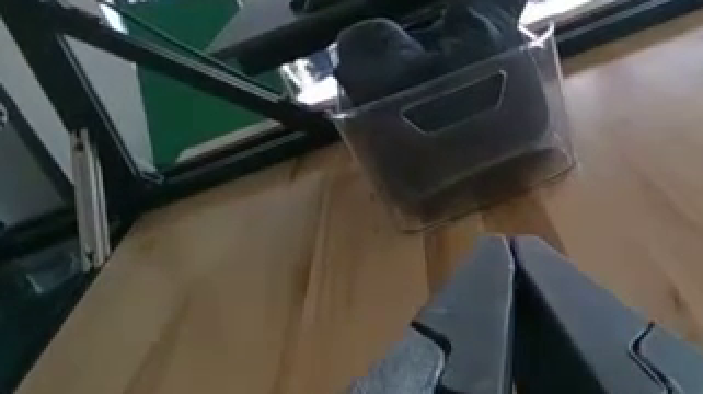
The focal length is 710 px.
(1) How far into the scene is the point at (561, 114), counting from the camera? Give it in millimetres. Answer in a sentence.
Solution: Relative to the camera, the point at (561, 114) sits at a depth of 502 mm.
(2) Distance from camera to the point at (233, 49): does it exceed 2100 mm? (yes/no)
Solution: no
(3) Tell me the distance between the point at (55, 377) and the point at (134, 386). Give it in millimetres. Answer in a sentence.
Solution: The estimated distance from the point at (134, 386) to the point at (55, 377) is 92 mm.
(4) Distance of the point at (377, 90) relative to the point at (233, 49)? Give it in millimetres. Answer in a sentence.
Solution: The Euclidean distance from the point at (233, 49) to the point at (377, 90) measures 735 mm.
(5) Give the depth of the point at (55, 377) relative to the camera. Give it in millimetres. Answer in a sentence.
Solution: The point at (55, 377) has a depth from the camera of 559 mm.
